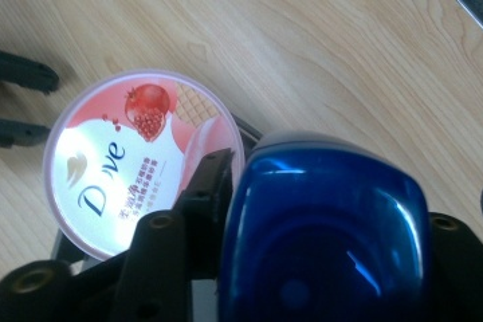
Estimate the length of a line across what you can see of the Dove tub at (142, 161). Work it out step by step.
True size ≈ 9.3 cm
Edge pixels: (50, 203), (219, 101)
Apparent size = sqrt((219 - 50)^2 + (203 - 101)^2) = 197 px
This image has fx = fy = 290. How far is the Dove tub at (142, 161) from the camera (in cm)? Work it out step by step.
Distance from the camera = focal length * true size / apparent size = 290 * 9.3 / 197 = 13.7 cm
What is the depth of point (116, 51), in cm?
22.0
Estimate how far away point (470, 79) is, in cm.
22.7
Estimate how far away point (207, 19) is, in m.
0.224
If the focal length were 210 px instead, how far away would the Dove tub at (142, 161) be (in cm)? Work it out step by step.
Distance from the camera = focal length * true size / apparent size = 210 * 9.3 / 197 = 9.9 cm
